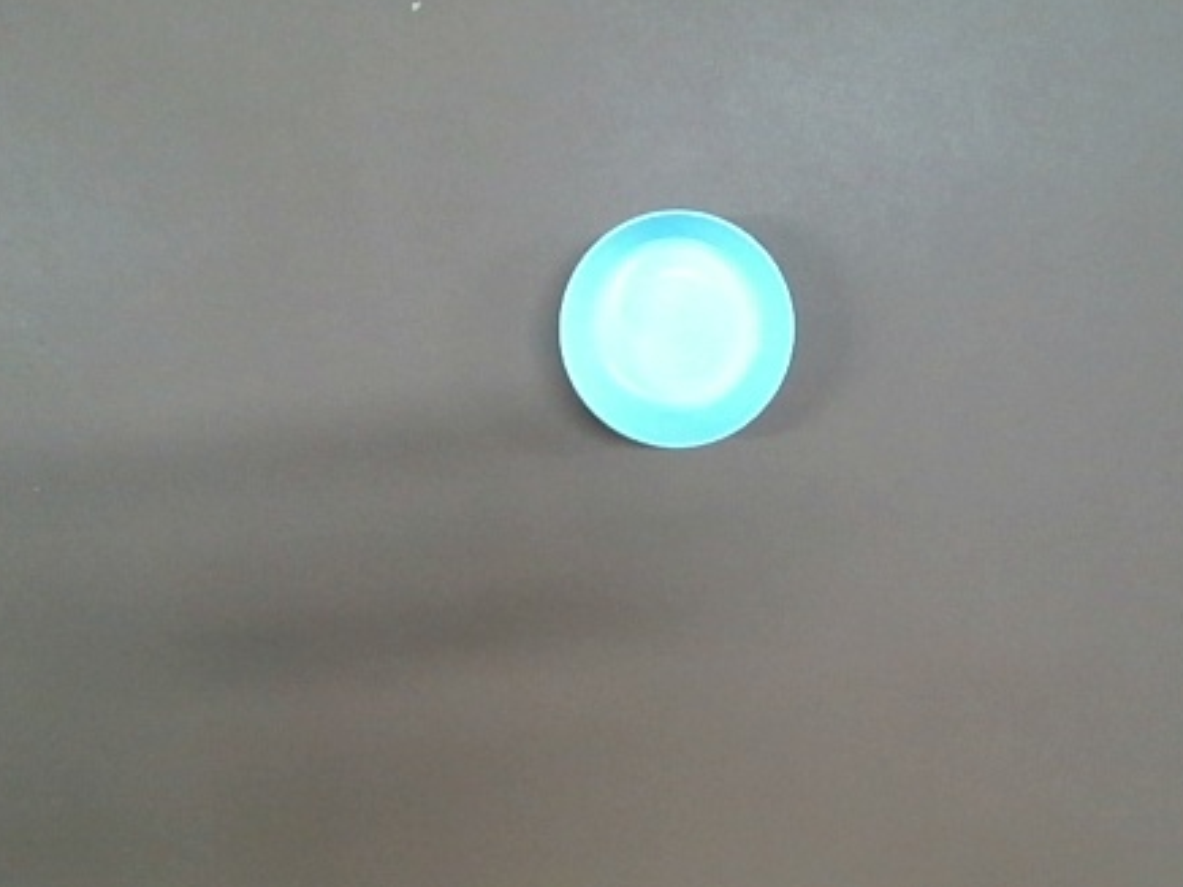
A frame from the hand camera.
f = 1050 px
Before the grasp: does the blue bowl at (x=679, y=329) fit within a 0.06 m grip aperture?
no

